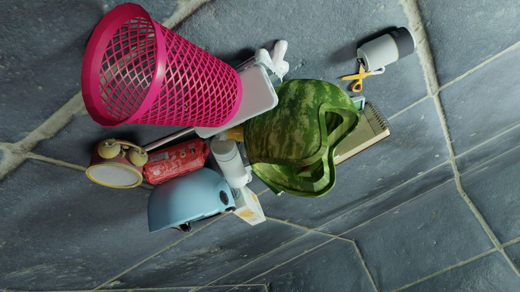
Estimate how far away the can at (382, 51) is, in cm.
83.7
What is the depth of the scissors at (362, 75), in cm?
94.1
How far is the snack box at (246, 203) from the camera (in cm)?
126.4
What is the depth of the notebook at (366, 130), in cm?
100.3
